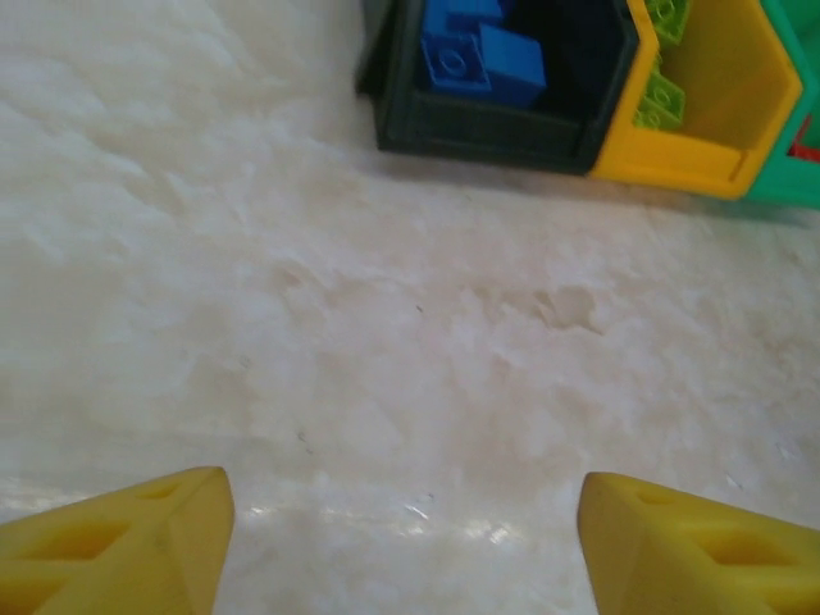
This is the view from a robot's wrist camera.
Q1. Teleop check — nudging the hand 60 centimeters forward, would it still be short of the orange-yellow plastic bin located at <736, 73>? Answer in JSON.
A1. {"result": false}

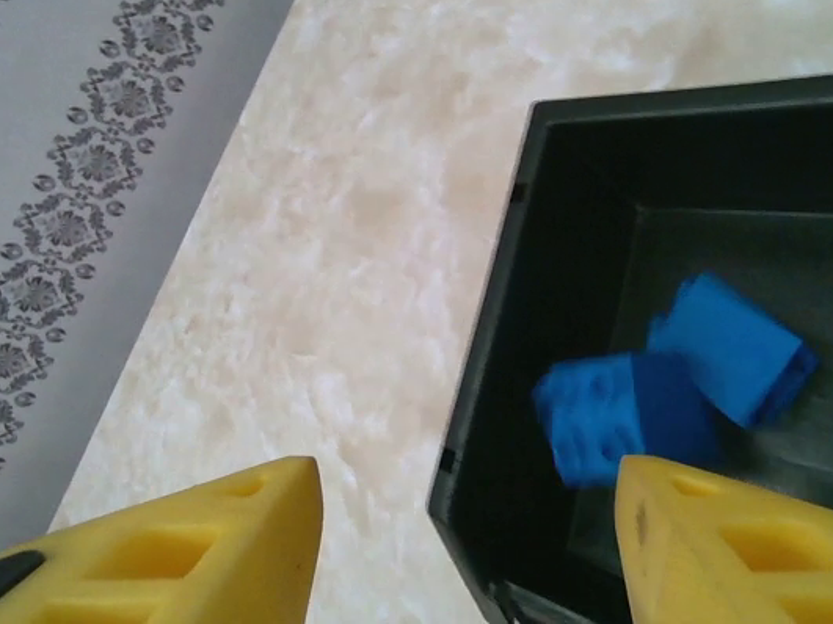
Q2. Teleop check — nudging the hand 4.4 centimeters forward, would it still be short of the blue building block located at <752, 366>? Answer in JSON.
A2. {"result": true}

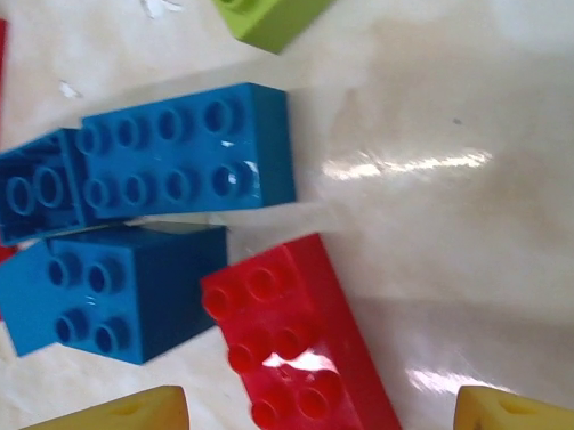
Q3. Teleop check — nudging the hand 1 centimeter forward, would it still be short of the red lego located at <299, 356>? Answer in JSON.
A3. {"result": true}

